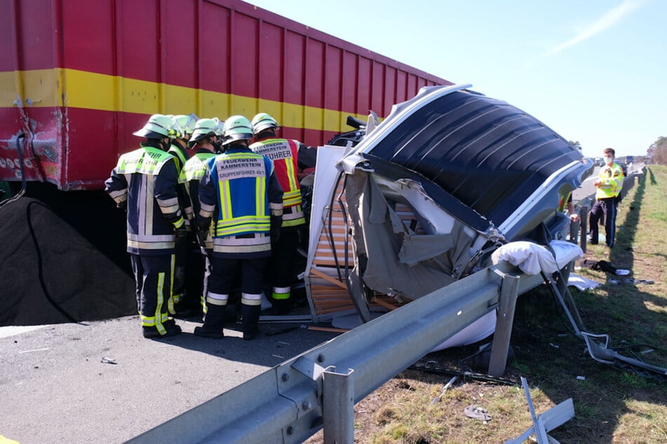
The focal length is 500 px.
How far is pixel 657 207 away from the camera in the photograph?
14242 millimetres

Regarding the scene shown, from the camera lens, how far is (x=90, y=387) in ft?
9.48

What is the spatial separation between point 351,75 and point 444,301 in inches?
239

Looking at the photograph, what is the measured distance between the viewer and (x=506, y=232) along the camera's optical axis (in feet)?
10.6

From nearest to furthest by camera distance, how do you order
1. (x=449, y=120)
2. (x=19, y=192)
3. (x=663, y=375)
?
(x=663, y=375) → (x=449, y=120) → (x=19, y=192)

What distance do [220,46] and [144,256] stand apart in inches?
108

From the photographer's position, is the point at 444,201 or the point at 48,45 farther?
the point at 48,45

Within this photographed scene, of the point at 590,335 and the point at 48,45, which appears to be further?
the point at 48,45

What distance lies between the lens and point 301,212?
440cm

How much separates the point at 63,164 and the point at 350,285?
2.75 metres

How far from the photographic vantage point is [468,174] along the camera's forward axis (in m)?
3.52

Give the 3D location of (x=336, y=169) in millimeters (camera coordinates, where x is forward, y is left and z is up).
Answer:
(3574, -20, 378)

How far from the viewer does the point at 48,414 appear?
8.48 feet

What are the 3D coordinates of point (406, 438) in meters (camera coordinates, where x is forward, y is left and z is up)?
(2.40, -0.35, -1.04)

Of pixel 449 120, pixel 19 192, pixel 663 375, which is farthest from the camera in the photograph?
pixel 19 192

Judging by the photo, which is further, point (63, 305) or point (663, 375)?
point (63, 305)

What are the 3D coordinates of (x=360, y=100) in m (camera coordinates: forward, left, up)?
(8.04, -0.44, 1.95)

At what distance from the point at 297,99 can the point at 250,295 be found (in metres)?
3.63

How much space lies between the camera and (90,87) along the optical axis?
439 centimetres

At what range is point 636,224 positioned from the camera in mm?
10695

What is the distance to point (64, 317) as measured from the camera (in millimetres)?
3861

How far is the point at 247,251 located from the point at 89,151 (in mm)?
1901

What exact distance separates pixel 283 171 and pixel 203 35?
78.5 inches
